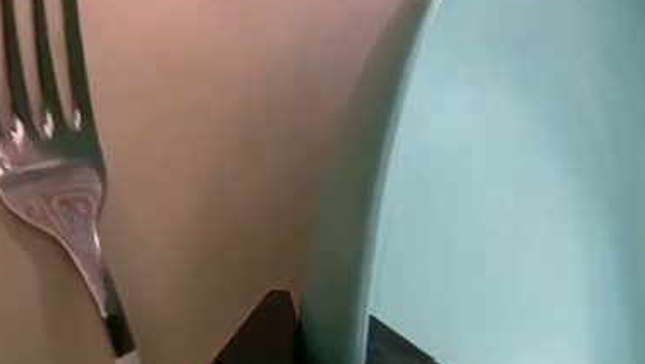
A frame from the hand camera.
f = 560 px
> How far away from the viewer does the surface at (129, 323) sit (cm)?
12.8 cm
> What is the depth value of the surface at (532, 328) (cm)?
18.1 cm
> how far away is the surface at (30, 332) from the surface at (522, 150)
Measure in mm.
148 mm
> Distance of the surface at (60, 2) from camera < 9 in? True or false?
true
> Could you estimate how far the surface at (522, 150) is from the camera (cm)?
18.2 cm
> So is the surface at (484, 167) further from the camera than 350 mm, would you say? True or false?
false
